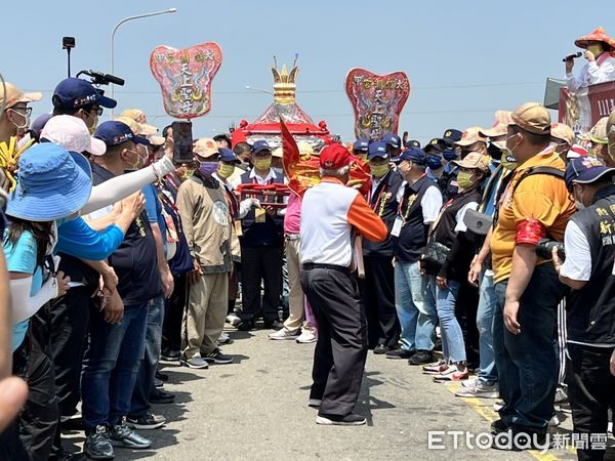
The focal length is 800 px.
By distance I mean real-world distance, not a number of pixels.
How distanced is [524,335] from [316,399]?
2065mm

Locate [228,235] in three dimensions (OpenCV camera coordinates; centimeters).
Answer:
(-87, 5, 873)

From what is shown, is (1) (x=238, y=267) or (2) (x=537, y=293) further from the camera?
(1) (x=238, y=267)

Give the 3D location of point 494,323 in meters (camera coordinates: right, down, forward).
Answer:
(1.39, 0.69, 5.89)

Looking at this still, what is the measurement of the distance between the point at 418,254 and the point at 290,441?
323cm

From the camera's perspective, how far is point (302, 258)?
6.55 metres

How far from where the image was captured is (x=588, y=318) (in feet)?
14.9

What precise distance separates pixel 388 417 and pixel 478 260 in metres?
1.53

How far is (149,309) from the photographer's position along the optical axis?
636cm

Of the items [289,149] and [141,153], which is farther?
[289,149]

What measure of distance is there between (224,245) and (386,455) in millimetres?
3767

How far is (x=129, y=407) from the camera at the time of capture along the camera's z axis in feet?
18.5

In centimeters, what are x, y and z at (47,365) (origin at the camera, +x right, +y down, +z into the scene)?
(-126, 65, 386)

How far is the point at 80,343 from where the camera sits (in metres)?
4.87

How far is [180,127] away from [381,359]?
5.25 m

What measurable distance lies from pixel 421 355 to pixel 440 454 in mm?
3018

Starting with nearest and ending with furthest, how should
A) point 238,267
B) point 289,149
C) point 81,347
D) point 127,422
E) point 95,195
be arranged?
point 95,195 → point 81,347 → point 127,422 → point 289,149 → point 238,267

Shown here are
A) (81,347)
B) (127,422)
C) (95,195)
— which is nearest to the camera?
(95,195)

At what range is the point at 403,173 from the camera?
28.5 ft

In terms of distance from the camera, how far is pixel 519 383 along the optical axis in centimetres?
576

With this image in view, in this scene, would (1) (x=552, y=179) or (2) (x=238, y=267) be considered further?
(2) (x=238, y=267)

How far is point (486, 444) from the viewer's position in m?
5.70

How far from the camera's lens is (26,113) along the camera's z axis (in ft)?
18.7
